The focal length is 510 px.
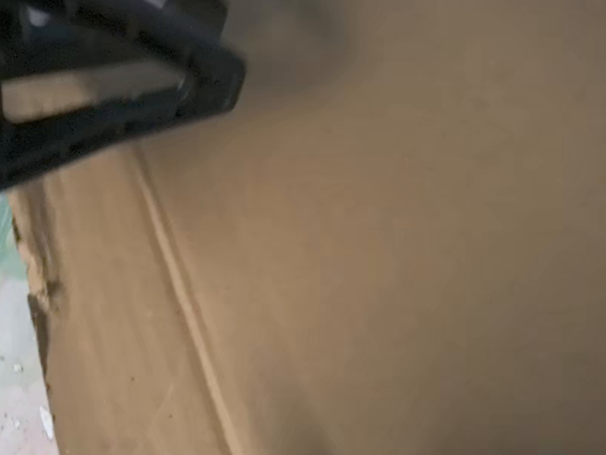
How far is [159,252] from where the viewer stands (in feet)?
0.526

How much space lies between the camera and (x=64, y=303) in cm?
15.7

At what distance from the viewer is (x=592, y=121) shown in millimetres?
152

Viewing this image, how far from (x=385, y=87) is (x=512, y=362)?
0.264 feet

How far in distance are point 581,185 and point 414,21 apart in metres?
0.065

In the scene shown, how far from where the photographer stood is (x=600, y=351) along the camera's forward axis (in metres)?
0.135

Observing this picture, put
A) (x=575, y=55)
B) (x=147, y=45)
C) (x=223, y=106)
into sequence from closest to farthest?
1. (x=147, y=45)
2. (x=223, y=106)
3. (x=575, y=55)

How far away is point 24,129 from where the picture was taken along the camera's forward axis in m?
0.116

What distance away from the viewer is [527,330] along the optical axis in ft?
0.455

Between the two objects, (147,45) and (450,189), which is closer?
(147,45)

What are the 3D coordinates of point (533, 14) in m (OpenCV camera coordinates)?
(0.062, -0.056, 0.165)

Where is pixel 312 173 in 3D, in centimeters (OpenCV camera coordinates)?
(0.1, -1.5, 16.2)

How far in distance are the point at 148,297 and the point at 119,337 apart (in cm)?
1.5

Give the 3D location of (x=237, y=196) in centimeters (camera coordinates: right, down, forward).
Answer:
(-2.1, -0.9, 16.3)

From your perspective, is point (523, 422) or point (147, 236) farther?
point (147, 236)

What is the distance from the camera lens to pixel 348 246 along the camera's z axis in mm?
153

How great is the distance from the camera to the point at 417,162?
6.20 inches

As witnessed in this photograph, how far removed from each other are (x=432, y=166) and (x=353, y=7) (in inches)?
2.35

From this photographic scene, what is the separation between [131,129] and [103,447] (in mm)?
88

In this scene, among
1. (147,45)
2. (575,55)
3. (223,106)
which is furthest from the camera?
(575,55)

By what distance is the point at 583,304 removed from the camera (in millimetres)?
139

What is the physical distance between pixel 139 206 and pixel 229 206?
0.032m

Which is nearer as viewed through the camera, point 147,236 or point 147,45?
point 147,45
